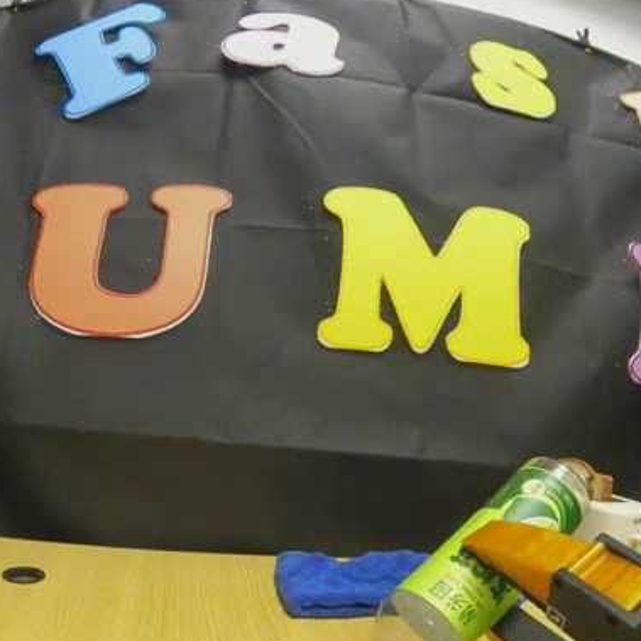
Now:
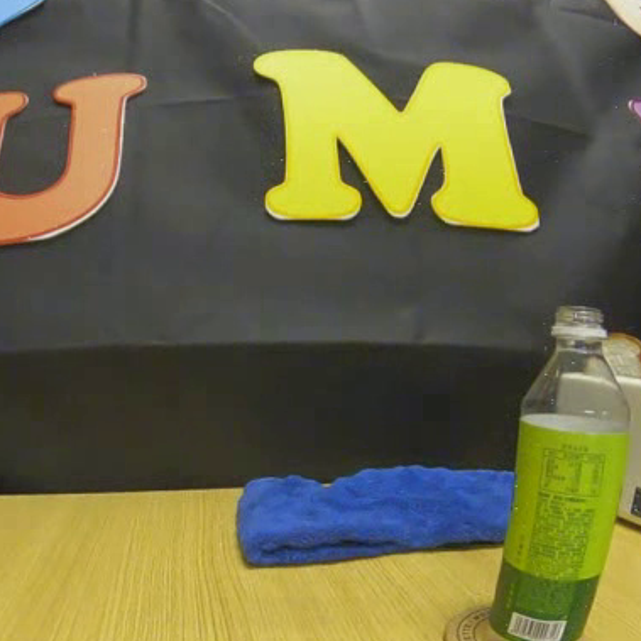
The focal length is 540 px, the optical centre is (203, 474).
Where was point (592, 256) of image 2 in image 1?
[569, 386]
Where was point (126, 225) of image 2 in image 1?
[205, 335]
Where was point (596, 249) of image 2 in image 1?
[573, 381]
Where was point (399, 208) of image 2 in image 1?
[421, 345]
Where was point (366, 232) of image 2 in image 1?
[392, 363]
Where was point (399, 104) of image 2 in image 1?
[436, 248]
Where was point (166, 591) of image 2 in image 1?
[241, 631]
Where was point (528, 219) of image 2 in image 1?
[520, 357]
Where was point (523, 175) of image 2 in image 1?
[524, 317]
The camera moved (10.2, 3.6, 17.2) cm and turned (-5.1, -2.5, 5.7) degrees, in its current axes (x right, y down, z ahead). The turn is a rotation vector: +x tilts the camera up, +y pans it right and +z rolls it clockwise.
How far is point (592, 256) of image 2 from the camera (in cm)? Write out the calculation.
Match in image 1: (569, 386)
Lens distortion: too large to triangulate
Depth by eye ≈ 51.1 cm
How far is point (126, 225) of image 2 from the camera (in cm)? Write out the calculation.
Match in image 1: (205, 335)
Lens distortion: too large to triangulate
Depth by eye ≈ 57.2 cm
